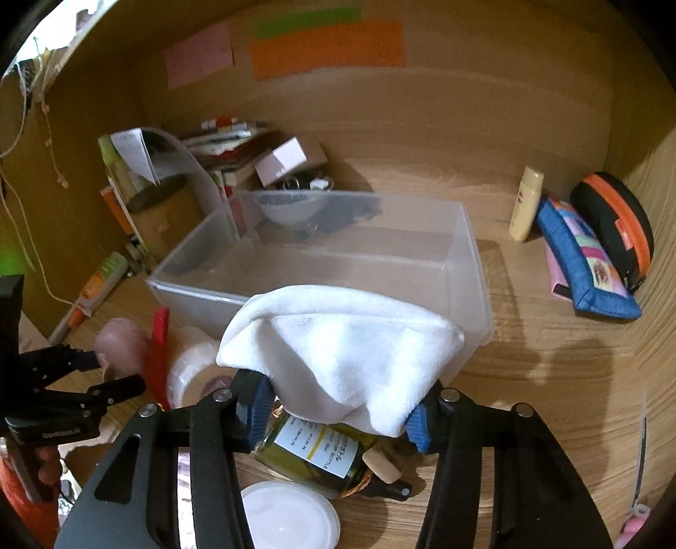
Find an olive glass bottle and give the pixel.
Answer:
(313, 456)

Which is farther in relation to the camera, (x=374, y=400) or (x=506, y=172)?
(x=506, y=172)

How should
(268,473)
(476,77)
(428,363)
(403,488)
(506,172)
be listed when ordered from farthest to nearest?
(506,172)
(476,77)
(268,473)
(403,488)
(428,363)

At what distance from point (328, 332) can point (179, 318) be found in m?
0.197

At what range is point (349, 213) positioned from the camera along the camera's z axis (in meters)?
0.268

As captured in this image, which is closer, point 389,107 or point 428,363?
point 428,363

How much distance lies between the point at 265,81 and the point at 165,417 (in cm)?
39.1

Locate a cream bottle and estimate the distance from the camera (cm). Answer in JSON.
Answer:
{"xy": [526, 203], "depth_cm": 25.0}

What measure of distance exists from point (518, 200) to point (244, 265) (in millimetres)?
359

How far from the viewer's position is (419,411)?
7.5 centimetres

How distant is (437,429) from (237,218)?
0.963ft

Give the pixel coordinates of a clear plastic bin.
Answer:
(478, 270)

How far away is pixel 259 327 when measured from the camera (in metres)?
0.092

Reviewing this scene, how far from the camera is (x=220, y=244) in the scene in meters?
0.269

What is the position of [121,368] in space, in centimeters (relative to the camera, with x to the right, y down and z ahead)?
(-15.8, 6.5, 13.9)

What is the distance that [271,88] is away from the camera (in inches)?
11.19

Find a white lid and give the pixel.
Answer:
[287,515]

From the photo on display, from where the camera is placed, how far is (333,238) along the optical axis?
30.1 cm

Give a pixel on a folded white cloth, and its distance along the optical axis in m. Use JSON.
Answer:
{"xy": [342, 351], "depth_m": 0.087}

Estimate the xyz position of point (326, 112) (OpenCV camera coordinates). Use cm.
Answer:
(-1.0, -22.7, 29.8)

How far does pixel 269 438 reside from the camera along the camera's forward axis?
11.8cm

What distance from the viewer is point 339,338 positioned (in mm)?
87
